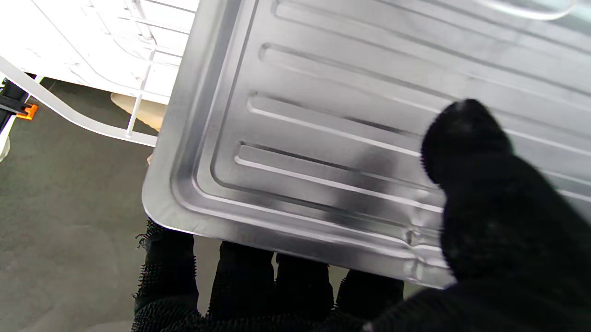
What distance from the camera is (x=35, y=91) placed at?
0.604ft

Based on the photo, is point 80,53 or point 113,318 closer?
point 80,53

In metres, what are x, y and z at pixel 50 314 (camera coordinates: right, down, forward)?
(-0.331, 0.201, 0.341)

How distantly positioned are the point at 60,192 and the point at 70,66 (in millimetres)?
192

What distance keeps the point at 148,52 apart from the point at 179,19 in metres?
0.075

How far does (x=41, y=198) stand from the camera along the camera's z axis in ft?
1.217

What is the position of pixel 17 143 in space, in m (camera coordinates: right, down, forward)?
(-0.416, -0.039, 0.378)

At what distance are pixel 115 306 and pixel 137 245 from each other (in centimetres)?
8.9

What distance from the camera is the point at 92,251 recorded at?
0.375 m

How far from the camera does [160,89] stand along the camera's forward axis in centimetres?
31.6

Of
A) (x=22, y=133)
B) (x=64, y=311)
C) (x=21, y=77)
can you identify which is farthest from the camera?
(x=22, y=133)

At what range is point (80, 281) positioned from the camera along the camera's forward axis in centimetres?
36.1

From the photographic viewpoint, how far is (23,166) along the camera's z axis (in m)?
0.373

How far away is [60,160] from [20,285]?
7.17 inches

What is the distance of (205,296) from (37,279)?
0.231 metres

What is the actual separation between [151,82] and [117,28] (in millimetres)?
76

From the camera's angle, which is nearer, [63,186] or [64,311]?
[64,311]

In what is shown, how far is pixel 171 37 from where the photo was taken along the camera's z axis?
23.9cm

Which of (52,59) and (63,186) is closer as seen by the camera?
(52,59)

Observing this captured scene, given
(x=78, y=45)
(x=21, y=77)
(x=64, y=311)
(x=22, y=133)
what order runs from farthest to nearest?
(x=22, y=133) > (x=64, y=311) > (x=78, y=45) > (x=21, y=77)

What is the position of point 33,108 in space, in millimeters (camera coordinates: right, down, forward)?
(-391, -93, 379)

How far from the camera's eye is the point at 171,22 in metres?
0.222

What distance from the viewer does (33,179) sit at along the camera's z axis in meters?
0.373
